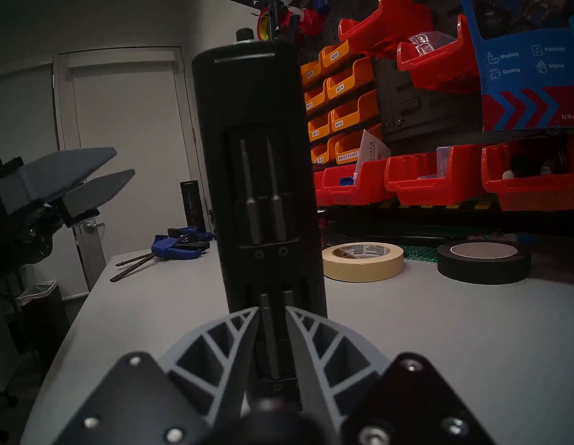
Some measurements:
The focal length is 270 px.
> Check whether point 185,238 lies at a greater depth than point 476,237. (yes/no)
yes
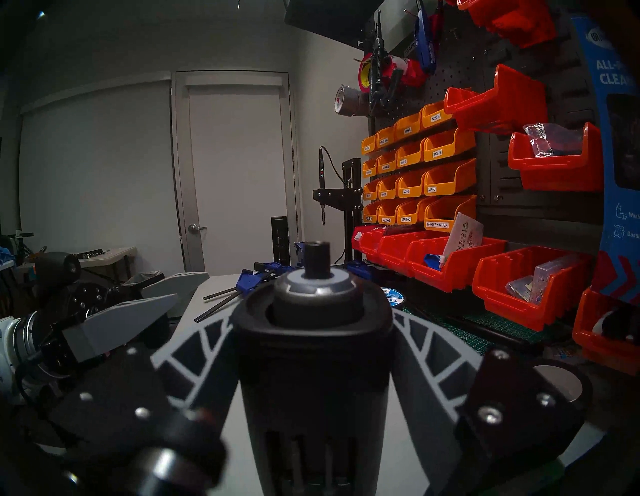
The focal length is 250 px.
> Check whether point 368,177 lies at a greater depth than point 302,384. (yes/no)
yes
